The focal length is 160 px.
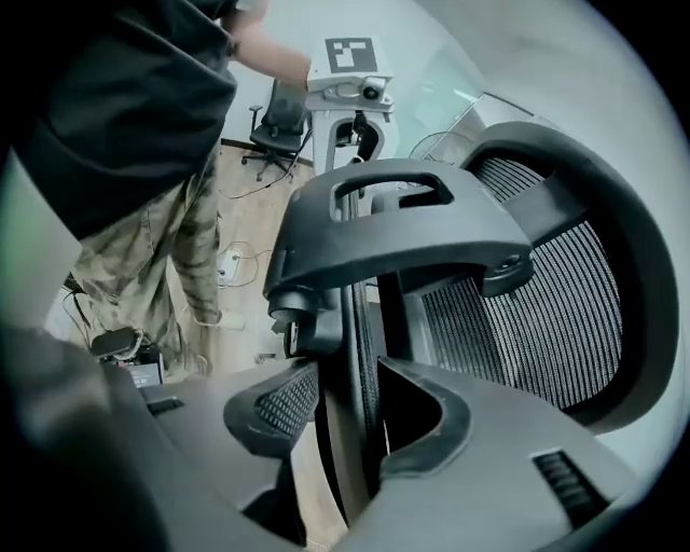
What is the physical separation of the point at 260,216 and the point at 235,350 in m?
1.14

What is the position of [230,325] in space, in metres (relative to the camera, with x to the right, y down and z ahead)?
(-0.718, 0.300, 0.858)

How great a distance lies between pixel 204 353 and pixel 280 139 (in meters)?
2.01

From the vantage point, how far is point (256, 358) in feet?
2.81

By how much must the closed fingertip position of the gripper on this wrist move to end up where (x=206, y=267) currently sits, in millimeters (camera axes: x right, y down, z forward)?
(-464, -81, 342)

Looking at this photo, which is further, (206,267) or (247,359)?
(247,359)

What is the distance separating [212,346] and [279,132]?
7.133 feet

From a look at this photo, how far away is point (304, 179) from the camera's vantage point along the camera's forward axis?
193.3cm

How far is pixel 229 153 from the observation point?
4.977 feet

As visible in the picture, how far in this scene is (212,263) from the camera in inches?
18.19

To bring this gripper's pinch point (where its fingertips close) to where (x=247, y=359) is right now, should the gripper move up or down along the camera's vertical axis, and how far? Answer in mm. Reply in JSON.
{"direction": "down", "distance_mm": 451}

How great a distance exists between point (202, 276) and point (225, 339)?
576mm

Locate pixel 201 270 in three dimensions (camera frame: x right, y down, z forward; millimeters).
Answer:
(-489, -21, 439)

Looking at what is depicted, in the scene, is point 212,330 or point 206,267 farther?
point 212,330

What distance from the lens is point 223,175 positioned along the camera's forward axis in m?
1.34

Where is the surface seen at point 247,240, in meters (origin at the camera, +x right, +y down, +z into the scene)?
(-0.801, -0.285, 1.181)

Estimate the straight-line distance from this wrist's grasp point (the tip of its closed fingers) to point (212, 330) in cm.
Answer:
112.0

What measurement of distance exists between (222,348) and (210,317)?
23.1 cm

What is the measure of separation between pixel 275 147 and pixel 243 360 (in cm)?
185.4

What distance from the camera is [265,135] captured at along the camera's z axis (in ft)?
4.13

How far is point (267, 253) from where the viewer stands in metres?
1.22

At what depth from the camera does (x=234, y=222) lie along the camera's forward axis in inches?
47.12

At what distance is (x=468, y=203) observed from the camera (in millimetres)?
77
